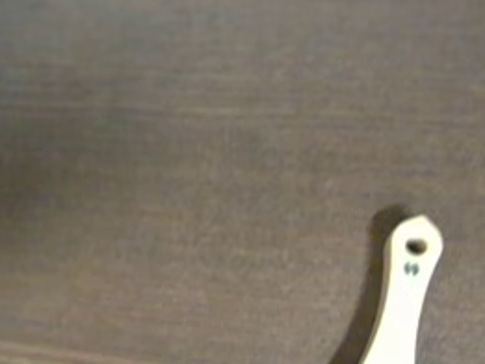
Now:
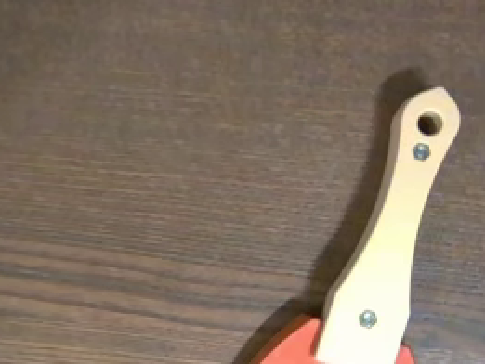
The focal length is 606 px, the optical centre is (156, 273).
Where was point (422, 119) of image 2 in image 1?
[409, 243]
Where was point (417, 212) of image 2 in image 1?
[413, 321]
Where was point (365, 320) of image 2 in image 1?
out of view
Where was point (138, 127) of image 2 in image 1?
[164, 252]
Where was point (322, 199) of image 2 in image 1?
[328, 313]
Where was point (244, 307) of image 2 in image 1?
out of view
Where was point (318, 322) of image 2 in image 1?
out of view
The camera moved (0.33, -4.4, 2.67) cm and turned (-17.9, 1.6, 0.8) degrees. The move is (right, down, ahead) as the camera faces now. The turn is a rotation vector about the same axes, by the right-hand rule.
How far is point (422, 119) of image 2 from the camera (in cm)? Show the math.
In image 1: (409, 243)
Lens distortion: small
Corrected for the turn = (409, 243) rotated by (17.9, -1.6, -0.8) degrees = (404, 41)
Disparity in y = 41 - 119 = -78 px
Pixels from centre = 41 - 273 = -232 px
Depth = (focal length × move down - pixels from centre × move ahead) / disparity = (606 × (-4.4) - (-232) × 2.67) / (-78) = (-2666.4 - (-619.44)) / (-78) = -2046.96 / (-78) = 26.2 cm
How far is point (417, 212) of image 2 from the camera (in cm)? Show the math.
In image 1: (413, 321)
Lens distortion: small
Corrected for the turn = (413, 321) rotated by (17.9, -1.6, -0.8) degrees = (399, 126)
Disparity in y = 126 - 212 = -86 px
Pixels from centre = 126 - 273 = -147 px
Depth = (focal length × move down - pixels from centre × move ahead) / disparity = (606 × (-4.4) - (-147) × 2.67) / (-86) = (-2666.4 - (-392.49)) / (-86) = -2273.91 / (-86) = 26.4 cm
